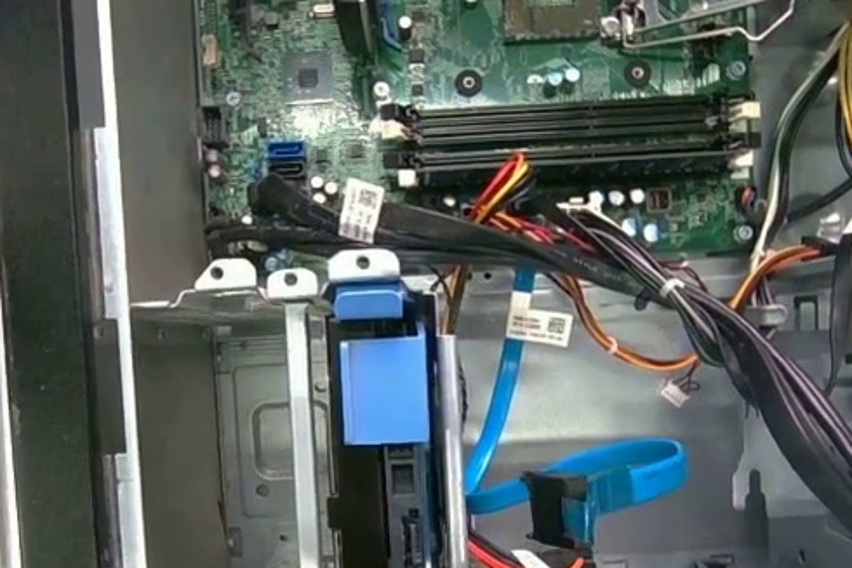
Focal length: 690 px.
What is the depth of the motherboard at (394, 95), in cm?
30.5
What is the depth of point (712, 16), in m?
0.30
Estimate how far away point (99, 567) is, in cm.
15.8
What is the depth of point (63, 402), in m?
0.16
